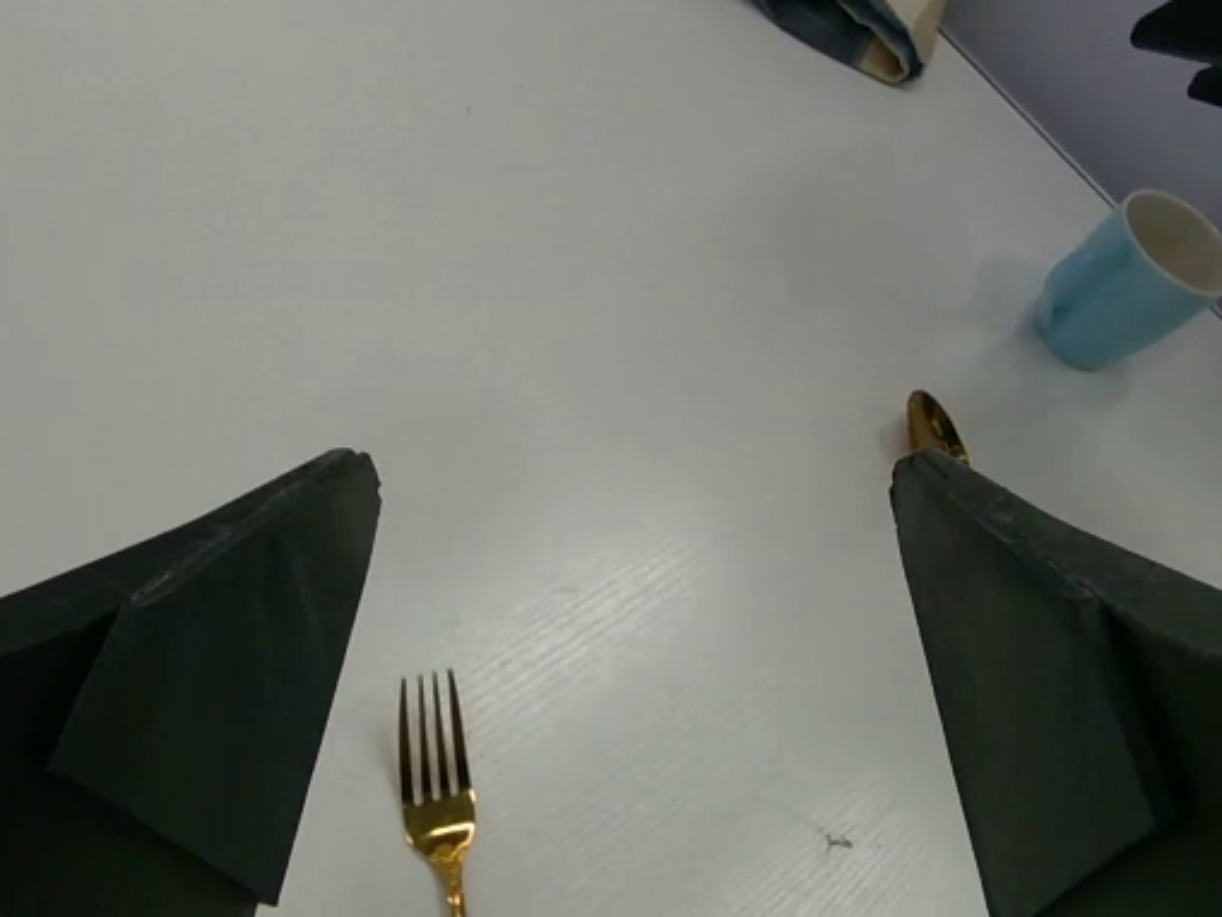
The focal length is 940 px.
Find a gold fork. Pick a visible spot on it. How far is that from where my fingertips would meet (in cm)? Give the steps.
Where the fingertips would meet: pixel (633, 456), depth ≈ 14.9 cm
Gold fork: pixel (436, 814), depth ≈ 34.8 cm
Ahead = object depth - fingertip depth = 34.8 - 14.9 = 19.9 cm
Right of the fingertips ≈ -8.1 cm
Down from the fingertips ≈ 15.5 cm
Distance = √(ahead² + right² + down²) = √(19.9² + (-8.1)² + 15.5²) = 26.5 cm
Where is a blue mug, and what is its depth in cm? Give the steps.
Location: (1158, 261)
Edges: (1060, 357), (1204, 219)
Size in the image = √((1204 - 1060)² + (357 - 219)²) = 199 px
Physical size ≈ 12.1 cm
Distance from the camera = focal length · physical size / size in the image = 940 · 12.1 / 199 = 57.2 cm
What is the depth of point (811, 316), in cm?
56.0
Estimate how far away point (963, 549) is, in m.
0.114
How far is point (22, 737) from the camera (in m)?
0.068
